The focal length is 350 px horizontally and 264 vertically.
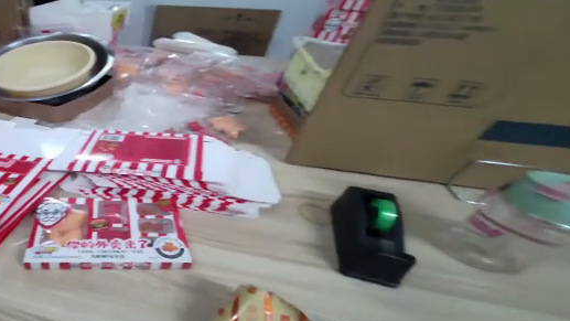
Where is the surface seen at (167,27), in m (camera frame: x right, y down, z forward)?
(-0.597, -1.022, 1.896)

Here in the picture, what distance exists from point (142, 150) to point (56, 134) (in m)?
0.18

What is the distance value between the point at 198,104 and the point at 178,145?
0.29 m

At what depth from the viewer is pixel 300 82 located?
726 mm

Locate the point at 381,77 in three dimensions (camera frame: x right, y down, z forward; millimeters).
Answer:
(124, -159, 601)

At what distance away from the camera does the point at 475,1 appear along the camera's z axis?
1.740ft

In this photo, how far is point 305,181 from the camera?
27.50 inches

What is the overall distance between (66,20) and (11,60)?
24.9cm

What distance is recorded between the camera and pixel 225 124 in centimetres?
78.3

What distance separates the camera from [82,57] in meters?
0.67

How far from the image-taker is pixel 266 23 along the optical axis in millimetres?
2292

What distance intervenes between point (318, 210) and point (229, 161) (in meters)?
0.17

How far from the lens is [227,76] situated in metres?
0.93

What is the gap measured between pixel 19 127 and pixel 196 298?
1.664 feet

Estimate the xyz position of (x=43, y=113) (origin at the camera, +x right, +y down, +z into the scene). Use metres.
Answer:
(-0.469, -0.127, 0.605)

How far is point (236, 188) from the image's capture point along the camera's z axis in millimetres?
538

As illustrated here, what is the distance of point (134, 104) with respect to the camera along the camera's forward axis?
74.0 cm
